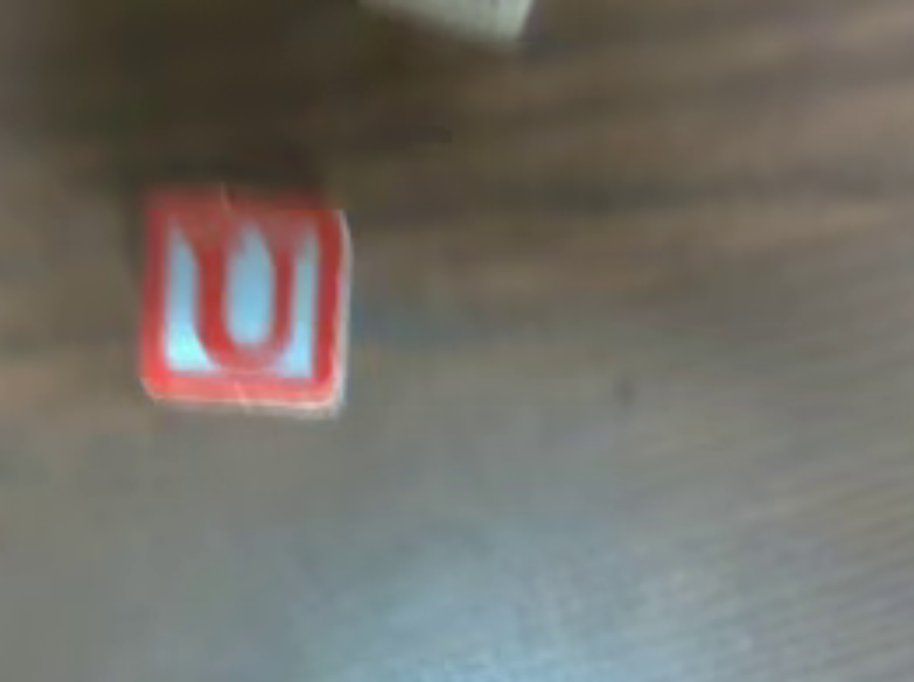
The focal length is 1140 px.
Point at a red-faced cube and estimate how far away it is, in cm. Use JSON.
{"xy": [243, 306], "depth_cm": 17.3}
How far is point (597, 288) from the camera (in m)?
0.203
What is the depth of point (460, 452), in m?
0.206
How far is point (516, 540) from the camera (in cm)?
20.8
